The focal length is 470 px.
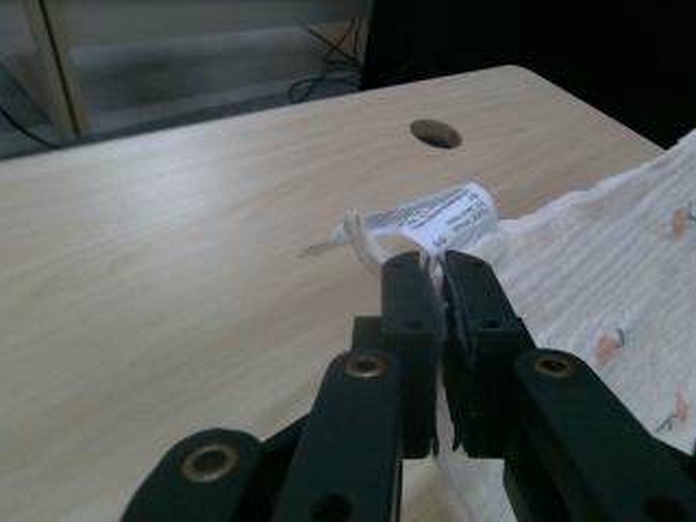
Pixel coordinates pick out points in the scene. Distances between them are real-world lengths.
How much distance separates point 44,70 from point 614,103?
4.428 feet

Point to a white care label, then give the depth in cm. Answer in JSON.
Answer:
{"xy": [449, 218], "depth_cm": 14.8}

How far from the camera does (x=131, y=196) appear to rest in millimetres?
306

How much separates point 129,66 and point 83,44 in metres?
0.423

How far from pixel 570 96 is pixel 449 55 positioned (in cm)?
82.9

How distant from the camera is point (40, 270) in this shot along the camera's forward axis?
25.7 cm

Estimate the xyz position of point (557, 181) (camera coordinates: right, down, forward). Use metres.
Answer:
(0.189, -0.072, 0.410)

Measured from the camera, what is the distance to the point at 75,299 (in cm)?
24.8

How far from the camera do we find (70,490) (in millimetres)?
188

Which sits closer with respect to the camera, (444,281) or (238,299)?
(444,281)

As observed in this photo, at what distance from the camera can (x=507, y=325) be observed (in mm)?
76

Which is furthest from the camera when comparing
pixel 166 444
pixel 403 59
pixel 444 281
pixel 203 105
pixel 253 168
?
pixel 203 105

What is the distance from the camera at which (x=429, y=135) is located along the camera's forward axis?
429 millimetres

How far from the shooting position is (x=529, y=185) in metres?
0.395

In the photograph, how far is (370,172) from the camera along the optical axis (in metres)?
0.368

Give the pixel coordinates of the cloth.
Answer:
(677,294)

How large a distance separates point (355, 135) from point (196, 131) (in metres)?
0.125

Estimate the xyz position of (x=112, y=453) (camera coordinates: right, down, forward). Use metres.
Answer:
(-0.095, 0.078, 0.199)
